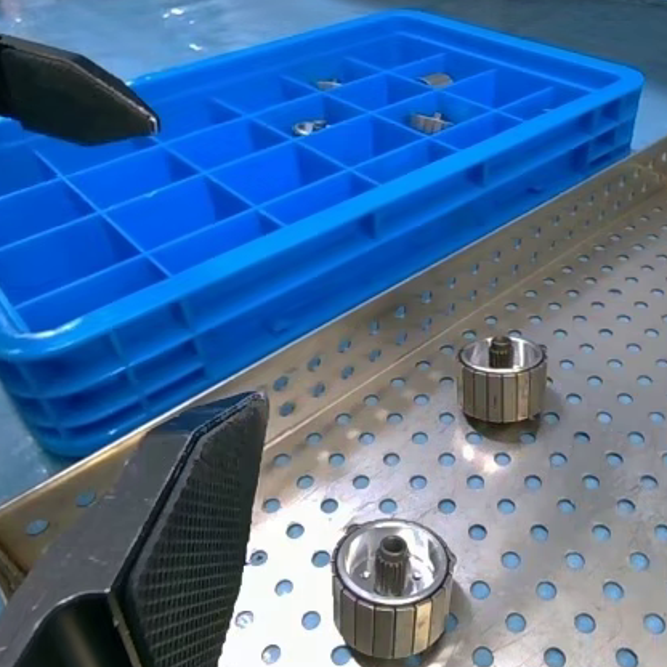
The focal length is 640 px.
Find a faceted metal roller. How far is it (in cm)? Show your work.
Pixel: (392, 563)
Edges: (392, 520), (392, 658)
Size in the image = 658 − 520 = 138 px
Physical size ≈ 3.8 cm
Depth = focal length × physical size / size in the image = 640 × 3.8 / 138 = 17.6 cm
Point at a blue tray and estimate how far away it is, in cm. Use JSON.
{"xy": [149, 265], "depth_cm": 27.5}
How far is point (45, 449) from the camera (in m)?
0.251
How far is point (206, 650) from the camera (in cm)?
7.2
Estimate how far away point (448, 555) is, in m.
0.185
